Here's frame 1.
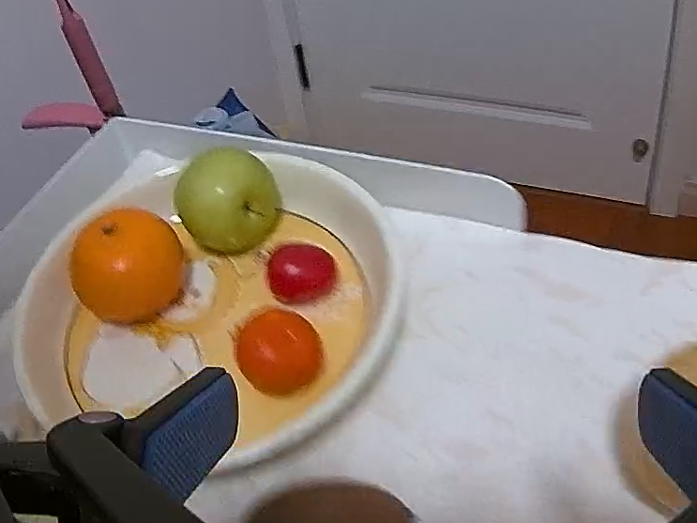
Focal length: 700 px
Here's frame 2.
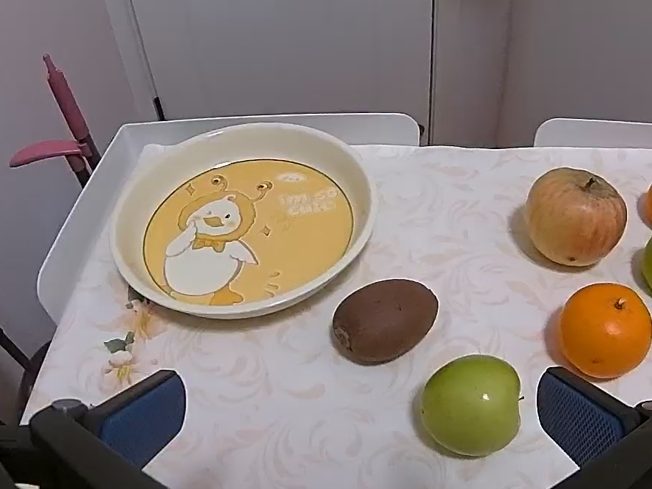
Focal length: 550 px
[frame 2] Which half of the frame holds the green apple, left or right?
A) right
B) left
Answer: A
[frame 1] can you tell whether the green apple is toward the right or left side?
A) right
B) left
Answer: B
